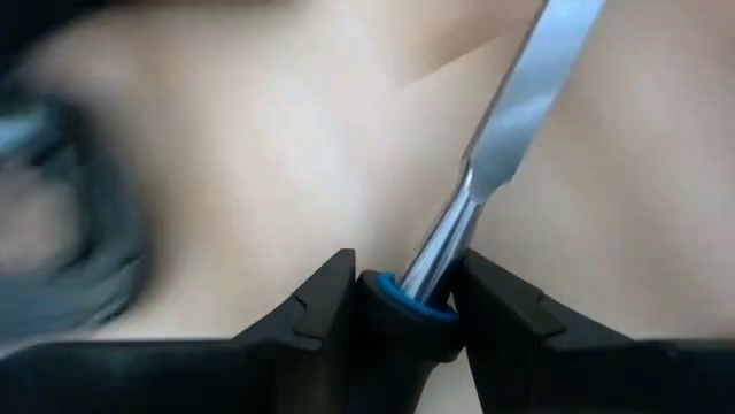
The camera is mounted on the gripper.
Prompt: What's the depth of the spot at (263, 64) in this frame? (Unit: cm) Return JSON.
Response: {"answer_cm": 11.5}

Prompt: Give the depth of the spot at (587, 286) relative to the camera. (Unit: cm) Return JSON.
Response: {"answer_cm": 10.3}

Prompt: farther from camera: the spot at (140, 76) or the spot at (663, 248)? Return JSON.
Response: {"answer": "spot at (140, 76)"}

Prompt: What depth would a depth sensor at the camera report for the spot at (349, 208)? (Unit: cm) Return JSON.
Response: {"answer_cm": 11.2}

